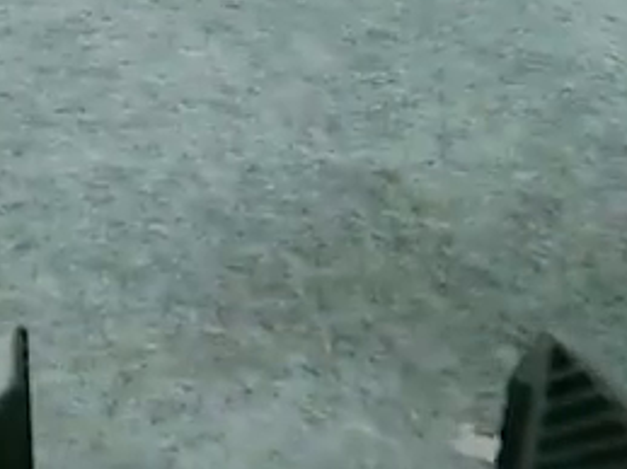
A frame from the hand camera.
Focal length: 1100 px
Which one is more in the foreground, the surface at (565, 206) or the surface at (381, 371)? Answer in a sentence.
Of the surface at (565, 206) and the surface at (381, 371), nearest the camera position is the surface at (381, 371).
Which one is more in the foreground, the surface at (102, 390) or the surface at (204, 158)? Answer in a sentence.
Of the surface at (102, 390) and the surface at (204, 158), nearest the camera position is the surface at (102, 390).
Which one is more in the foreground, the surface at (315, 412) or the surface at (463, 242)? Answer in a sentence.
Of the surface at (315, 412) and the surface at (463, 242), nearest the camera position is the surface at (315, 412).
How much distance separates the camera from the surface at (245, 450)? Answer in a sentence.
The estimated depth of the surface at (245, 450) from the camera is 235 mm.
